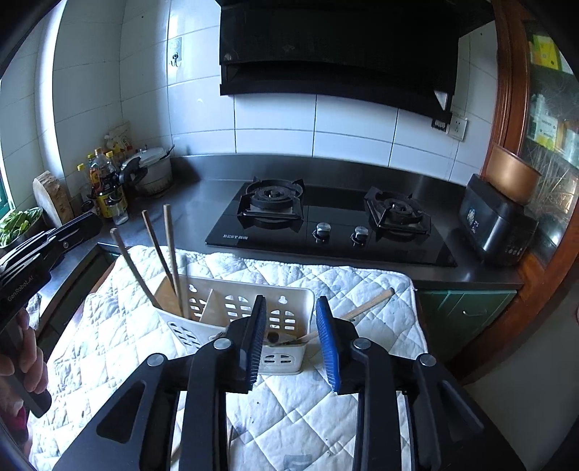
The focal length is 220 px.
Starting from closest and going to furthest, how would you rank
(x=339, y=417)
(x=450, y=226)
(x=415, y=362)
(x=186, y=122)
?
1. (x=415, y=362)
2. (x=339, y=417)
3. (x=450, y=226)
4. (x=186, y=122)

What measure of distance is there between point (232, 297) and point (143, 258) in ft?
1.21

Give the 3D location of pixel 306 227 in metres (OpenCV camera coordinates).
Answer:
(0.054, -0.058, 0.659)

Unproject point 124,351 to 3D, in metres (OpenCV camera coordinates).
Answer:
(-0.303, 0.193, 0.295)

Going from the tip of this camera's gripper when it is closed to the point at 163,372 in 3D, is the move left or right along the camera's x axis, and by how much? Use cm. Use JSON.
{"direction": "left", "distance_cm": 4.5}

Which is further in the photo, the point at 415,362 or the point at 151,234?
the point at 151,234

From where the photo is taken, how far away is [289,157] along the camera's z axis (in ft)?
2.82

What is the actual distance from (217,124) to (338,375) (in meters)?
0.99

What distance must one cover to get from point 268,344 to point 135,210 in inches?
32.00

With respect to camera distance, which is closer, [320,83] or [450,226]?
[320,83]

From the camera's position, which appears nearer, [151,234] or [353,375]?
[353,375]

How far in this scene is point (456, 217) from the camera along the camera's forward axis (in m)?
0.77

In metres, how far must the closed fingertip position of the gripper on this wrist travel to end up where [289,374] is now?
0.23

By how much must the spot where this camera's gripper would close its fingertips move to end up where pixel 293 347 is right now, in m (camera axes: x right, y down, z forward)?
(0.005, 0.083, 0.116)

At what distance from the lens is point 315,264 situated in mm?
539

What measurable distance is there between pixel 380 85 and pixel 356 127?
0.21 metres

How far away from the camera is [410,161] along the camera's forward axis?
0.80m

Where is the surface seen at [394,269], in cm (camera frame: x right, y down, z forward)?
(27.3, 5.9, 52.6)

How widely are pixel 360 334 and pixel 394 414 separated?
0.34m

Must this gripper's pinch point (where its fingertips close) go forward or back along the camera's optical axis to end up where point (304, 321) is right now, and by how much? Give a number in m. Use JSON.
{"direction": "forward", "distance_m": 0.151}

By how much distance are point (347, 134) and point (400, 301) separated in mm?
677

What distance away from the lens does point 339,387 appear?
66 millimetres

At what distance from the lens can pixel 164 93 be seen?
71.6cm

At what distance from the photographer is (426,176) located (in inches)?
31.83

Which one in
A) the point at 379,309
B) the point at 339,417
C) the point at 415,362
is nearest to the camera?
the point at 415,362

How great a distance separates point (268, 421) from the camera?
0.24 metres

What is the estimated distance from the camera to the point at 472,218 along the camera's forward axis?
57.4cm
